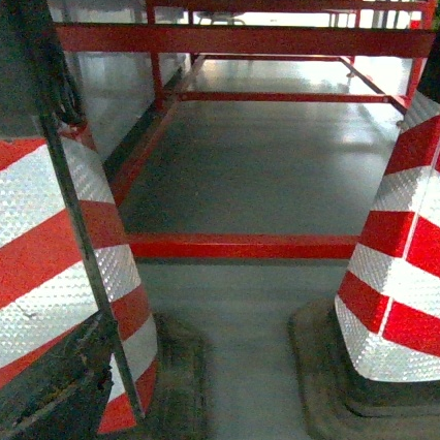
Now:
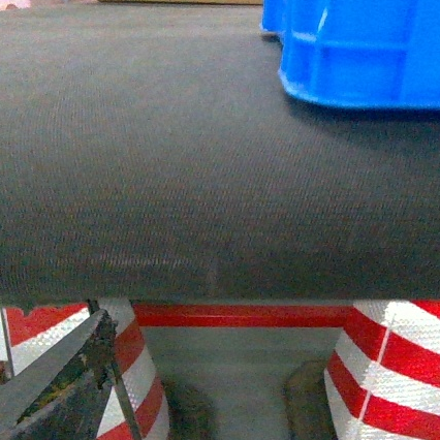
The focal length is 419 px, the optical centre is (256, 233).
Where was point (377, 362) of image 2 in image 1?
[402, 258]
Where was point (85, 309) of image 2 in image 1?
[43, 147]
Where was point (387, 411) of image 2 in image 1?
[412, 322]
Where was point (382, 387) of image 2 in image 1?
[407, 291]
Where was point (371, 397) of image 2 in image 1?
[393, 304]
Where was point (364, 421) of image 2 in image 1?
[384, 337]
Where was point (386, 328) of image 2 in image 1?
[414, 214]
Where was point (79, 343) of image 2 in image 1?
on the gripper
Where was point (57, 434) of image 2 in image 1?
on the gripper
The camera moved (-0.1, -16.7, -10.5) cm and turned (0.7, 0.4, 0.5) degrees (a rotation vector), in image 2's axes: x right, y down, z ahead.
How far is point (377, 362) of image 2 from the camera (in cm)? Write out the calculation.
Match in image 1: (402, 258)
Lens distortion: small
With the camera's turn undone = (402, 258) rotated by (-0.7, -0.4, -0.5) degrees = (399, 262)
Shift in y = 262 - 362 = -100 px
Pixels from centre = 262 - 233 = 29 px
Depth = (focal length * move down - pixels from centre * move ahead) / shift = (419 * (-16.7) - 29 * (-10.5)) / (-100) = (-6997.3 - (-304.5)) / (-100) = -6692.8 / (-100) = 66.9 cm
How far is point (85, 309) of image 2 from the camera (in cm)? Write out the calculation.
Match in image 1: (43, 147)
Lens distortion: small
With the camera's turn undone = (43, 147) rotated by (-0.7, -0.4, -0.5) degrees = (39, 154)
Shift in y = 154 - 309 = -155 px
Pixels from centre = 154 - 233 = -79 px
Depth = (focal length * move down - pixels from centre * move ahead) / shift = (419 * (-16.7) - (-79) * (-10.5)) / (-155) = (-6997.3 - 829.5) / (-155) = -7826.8 / (-155) = 50.5 cm
